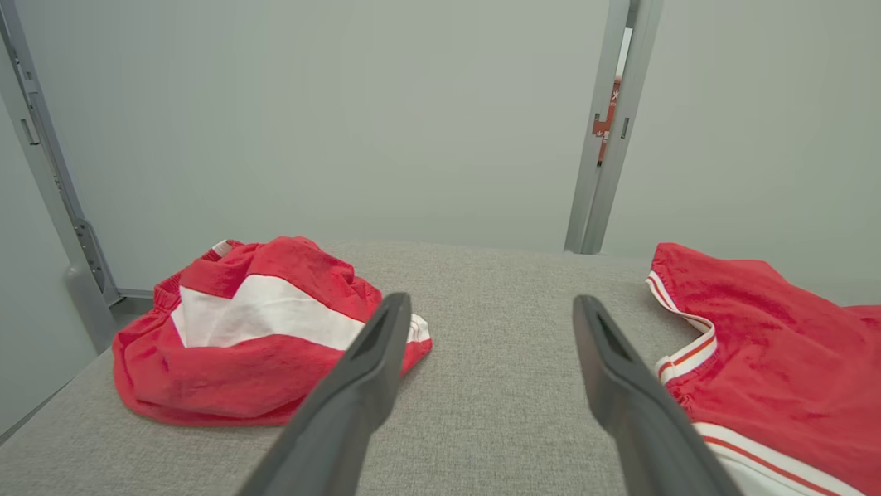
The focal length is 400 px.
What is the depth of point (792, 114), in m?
0.692
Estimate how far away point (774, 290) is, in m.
0.336
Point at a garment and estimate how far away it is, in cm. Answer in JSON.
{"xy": [252, 324], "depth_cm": 22.6}
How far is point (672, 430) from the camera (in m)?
0.067
